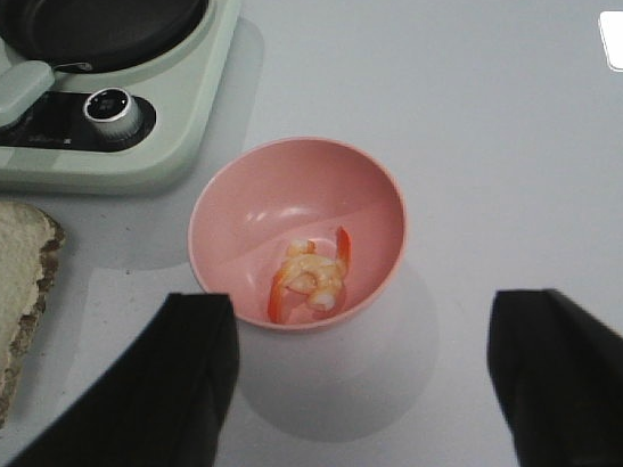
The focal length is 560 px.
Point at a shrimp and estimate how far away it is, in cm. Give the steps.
Pixel: (312, 275)
Opposite edges: (282, 263), (340, 290)
Size in the image = √((340 - 282)² + (290 - 263)²) = 64 px
Physical size ≈ 4.3 cm
Depth = focal length × physical size / size in the image = 560 × 4.3 / 64 = 37.6 cm
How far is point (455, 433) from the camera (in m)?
0.329
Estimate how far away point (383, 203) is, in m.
0.371
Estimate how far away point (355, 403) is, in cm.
34.1
